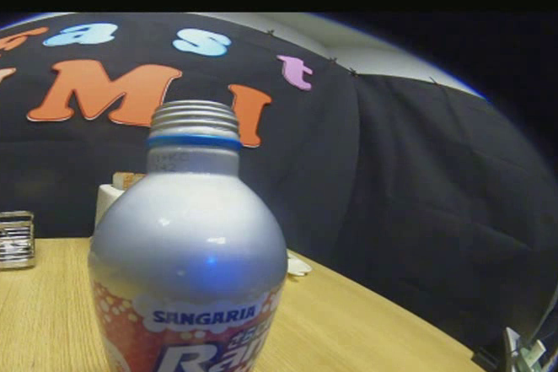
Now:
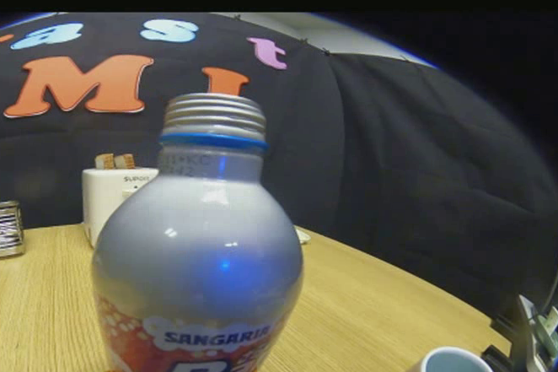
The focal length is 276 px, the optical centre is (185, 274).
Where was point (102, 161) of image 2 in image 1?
[121, 179]
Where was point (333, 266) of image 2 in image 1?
[328, 297]
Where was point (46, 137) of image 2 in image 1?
[66, 146]
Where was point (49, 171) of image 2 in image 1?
[64, 181]
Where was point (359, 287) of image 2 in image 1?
[351, 320]
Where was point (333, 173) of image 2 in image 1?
[339, 200]
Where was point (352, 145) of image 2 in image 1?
[362, 173]
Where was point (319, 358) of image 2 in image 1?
out of view
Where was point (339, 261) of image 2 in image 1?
[334, 292]
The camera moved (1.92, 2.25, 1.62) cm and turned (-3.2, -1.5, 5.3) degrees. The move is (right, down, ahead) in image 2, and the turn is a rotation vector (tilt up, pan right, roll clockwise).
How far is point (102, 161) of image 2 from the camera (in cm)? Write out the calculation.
Same point in image 1: (121, 179)
Lens distortion: too large to triangulate
Depth ≈ 33.8 cm
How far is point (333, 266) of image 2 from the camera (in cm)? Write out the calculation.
Same point in image 1: (328, 297)
Lens distortion: too large to triangulate
Depth ≈ 37.3 cm
